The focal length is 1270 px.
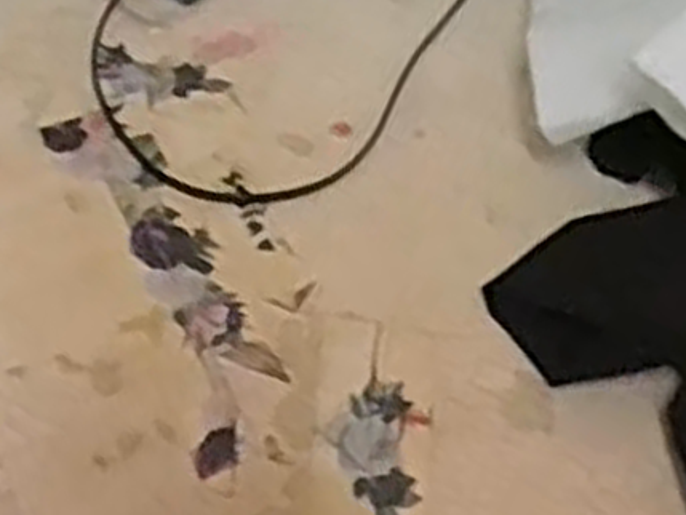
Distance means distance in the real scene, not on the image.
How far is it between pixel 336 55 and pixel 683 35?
168 millimetres

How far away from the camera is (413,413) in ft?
1.57

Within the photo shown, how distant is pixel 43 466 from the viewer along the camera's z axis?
44.8 centimetres

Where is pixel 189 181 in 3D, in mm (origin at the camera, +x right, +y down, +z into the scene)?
(-65, -32, 531)

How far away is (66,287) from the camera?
19.41 inches

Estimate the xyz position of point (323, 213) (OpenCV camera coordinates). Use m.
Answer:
(-0.008, -0.018, 0.527)

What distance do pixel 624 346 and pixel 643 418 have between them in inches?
1.15

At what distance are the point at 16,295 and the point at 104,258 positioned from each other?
0.04 m

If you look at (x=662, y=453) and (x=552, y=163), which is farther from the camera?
(x=552, y=163)

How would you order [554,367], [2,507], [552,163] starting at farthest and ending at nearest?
[552,163] > [554,367] > [2,507]

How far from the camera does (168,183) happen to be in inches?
20.84

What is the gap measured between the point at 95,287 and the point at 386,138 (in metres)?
0.14

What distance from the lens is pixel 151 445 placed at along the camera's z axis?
45.9 centimetres

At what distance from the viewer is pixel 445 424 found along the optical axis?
47.7 cm

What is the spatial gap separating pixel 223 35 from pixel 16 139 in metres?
0.11

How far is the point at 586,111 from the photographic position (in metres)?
0.52

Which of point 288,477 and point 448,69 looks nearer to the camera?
point 288,477

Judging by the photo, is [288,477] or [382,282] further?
[382,282]

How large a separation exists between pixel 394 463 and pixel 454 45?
21.6cm

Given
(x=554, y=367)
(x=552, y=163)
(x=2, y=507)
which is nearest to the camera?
(x=2, y=507)

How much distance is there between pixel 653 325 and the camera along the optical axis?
49.6cm

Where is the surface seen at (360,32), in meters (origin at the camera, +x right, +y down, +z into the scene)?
(0.008, -0.105, 0.591)

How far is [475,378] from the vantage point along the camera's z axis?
19.24 inches
